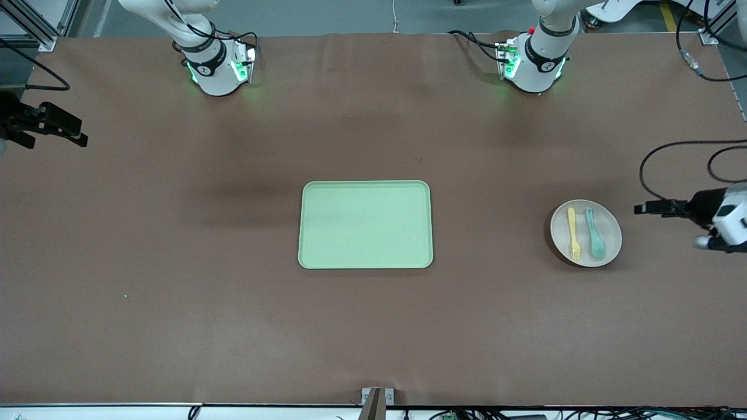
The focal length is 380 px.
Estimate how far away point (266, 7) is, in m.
2.584
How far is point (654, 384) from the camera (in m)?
0.963
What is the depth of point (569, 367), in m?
0.984
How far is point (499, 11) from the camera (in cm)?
249.7
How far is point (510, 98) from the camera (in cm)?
128.4
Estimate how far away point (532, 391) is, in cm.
96.6
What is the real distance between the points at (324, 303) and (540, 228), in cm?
65.5
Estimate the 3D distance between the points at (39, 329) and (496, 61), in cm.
159.3
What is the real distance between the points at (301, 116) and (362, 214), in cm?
40.7
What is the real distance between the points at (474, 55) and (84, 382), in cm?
152.1
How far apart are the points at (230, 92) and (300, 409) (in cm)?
100.9
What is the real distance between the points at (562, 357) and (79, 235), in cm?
140.0
